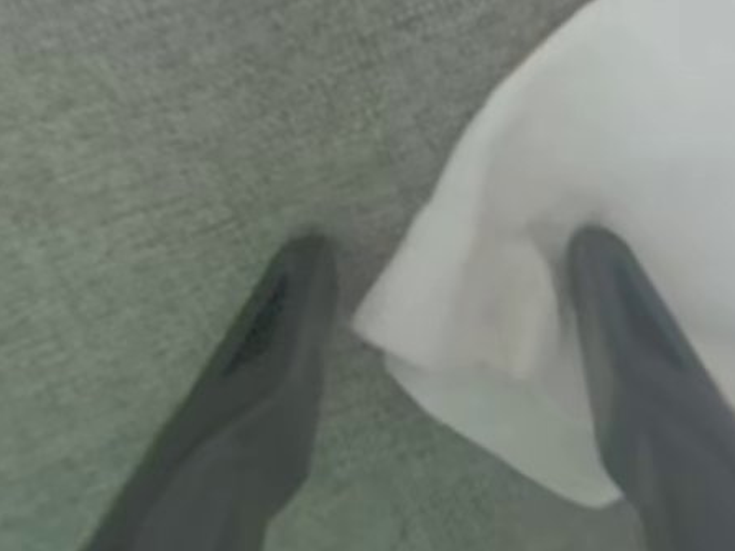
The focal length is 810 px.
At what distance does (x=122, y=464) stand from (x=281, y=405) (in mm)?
34

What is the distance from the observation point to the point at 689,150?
0.096m

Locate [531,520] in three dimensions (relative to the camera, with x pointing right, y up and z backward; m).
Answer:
(0.021, -0.031, -0.104)

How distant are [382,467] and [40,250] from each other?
0.156 ft

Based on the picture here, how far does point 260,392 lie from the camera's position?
80mm

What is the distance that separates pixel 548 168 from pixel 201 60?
0.042 metres

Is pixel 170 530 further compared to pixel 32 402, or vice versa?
pixel 32 402

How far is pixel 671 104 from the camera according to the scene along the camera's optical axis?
0.307ft

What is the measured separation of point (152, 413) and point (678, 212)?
6.9cm

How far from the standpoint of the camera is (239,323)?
3.50 inches

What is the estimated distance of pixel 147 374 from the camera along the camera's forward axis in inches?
4.02

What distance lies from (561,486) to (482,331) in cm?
2.2

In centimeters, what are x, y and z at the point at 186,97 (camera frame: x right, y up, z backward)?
(-2.0, 2.0, -9.4)

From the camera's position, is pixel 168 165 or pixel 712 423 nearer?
pixel 712 423

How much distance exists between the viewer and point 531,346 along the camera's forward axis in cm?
10.1

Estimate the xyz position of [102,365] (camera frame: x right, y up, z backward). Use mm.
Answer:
(-31, -10, -102)

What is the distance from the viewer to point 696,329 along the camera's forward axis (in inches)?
3.95

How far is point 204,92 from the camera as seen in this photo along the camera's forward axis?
9.4 centimetres

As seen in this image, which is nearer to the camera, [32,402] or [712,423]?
[712,423]

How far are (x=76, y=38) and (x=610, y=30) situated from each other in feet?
0.198

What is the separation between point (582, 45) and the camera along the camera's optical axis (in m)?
0.089
